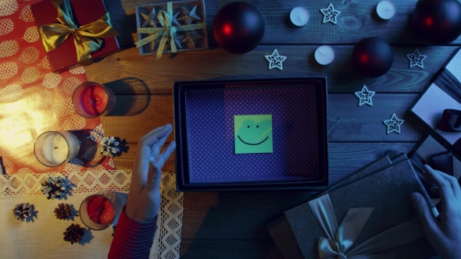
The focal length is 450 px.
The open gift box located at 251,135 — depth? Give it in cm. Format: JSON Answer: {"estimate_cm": 84.4}
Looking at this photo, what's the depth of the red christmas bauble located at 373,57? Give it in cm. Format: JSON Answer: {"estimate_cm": 80.4}
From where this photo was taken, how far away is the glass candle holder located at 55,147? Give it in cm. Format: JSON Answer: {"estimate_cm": 86.3}
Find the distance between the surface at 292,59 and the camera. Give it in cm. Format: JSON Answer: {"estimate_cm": 87.4}
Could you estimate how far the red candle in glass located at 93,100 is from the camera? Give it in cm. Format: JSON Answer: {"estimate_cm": 86.3}
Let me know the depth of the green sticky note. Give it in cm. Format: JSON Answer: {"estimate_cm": 84.4}
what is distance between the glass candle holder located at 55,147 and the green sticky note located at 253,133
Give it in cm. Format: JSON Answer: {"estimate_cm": 38.3}
